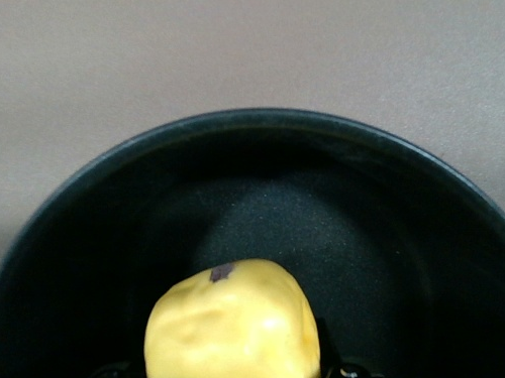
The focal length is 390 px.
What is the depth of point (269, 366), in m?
0.109
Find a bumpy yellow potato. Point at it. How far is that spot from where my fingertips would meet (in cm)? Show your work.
Where the fingertips would meet: at (245, 337), depth ~ 16.4 cm
Bumpy yellow potato: at (233, 349), depth ~ 10.8 cm
Ahead = object depth - fingertip depth = 10.8 - 16.4 = -5.6 cm
Right of the fingertips ~ 0.0 cm
Down from the fingertips ~ -1.7 cm
Distance = sqrt(ahead**2 + right**2 + down**2) = sqrt((-5.6)**2 + 0.0**2 + (-1.7)**2) = 5.9 cm
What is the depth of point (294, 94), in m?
0.183
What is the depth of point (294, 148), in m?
0.141
